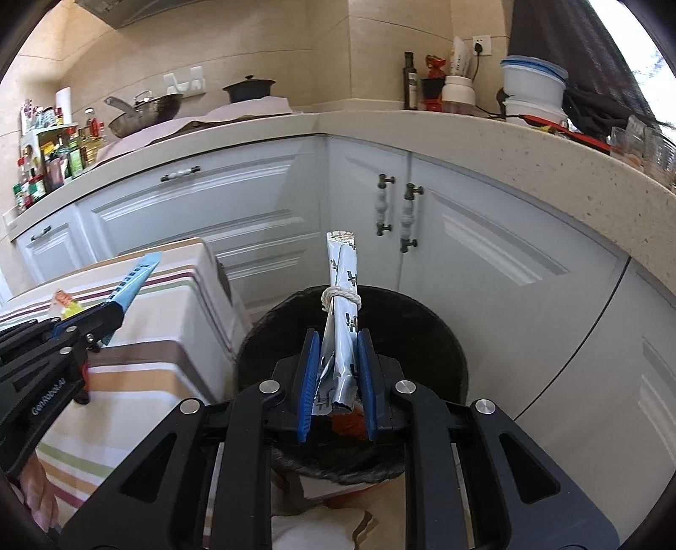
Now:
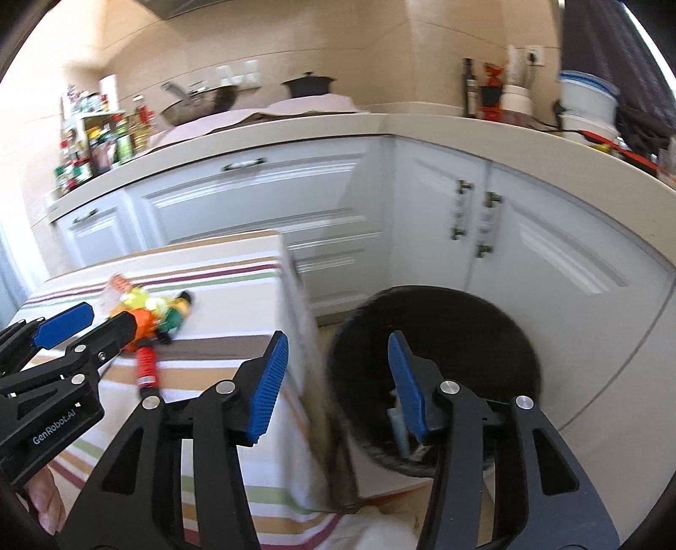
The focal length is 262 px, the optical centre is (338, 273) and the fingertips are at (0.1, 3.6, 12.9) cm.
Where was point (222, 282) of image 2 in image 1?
[144, 293]
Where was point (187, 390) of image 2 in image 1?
[109, 391]
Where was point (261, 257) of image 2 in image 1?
[181, 265]
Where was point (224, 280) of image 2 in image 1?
[146, 290]
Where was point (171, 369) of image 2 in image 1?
[99, 373]
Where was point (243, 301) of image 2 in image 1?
[158, 310]
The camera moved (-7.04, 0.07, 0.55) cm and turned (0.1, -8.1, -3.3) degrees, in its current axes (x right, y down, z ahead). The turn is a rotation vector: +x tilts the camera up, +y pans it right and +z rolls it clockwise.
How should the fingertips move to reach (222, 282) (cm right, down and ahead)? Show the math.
Match in image 1: (144, 293)
Lens distortion: too large to triangulate
Depth ≈ 30.5 cm
Right of the camera ≈ -14.6 cm
Down from the camera ≈ 1.2 cm
Offset = (right, down, depth) - fingertips = (-14.6, 1.2, 30.5) - (0.1, 3.6, 12.9) = (-14.7, -2.4, 17.6) cm
Would the fingertips close on that exact spot? no
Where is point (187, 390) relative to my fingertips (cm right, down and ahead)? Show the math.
Match in image 1: (109, 391)
Lens distortion: too large to triangulate
Depth ≈ 17.6 cm
Right of the camera ≈ -12.6 cm
Down from the camera ≈ 9.8 cm
Offset = (right, down, depth) - fingertips = (-12.6, 9.8, 17.6) - (0.1, 3.6, 12.9) = (-12.7, 6.2, 4.7) cm
Would the fingertips close on that exact spot? no
